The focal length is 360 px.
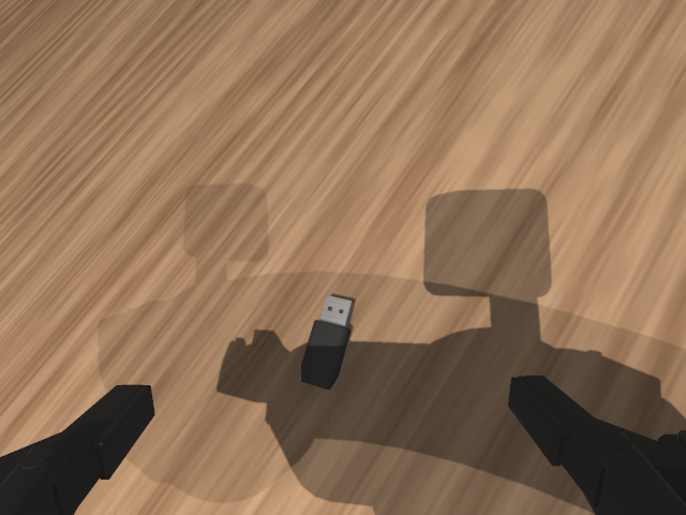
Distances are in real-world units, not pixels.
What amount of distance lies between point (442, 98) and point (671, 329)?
0.476ft

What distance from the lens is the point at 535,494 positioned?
0.420 ft

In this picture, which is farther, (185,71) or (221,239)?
(185,71)

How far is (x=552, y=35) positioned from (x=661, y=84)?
5.8 centimetres

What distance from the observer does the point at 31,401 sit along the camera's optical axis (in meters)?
0.186

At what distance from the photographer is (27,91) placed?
28.3 cm

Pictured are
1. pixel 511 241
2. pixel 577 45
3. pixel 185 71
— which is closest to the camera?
pixel 511 241

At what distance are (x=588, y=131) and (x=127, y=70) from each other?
299 millimetres

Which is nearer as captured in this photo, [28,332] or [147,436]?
[147,436]

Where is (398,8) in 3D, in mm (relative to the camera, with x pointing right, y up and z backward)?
(34, 155, -226)

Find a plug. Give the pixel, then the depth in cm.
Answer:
[327,343], 15.2 cm

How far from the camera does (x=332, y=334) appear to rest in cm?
15.3

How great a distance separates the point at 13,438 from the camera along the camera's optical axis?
181mm

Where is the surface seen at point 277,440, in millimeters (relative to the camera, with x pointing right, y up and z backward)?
(-28, -77, -153)

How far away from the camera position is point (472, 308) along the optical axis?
154 mm

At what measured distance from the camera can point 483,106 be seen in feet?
0.615

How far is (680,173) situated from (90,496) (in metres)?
0.294

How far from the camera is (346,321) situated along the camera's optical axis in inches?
6.21
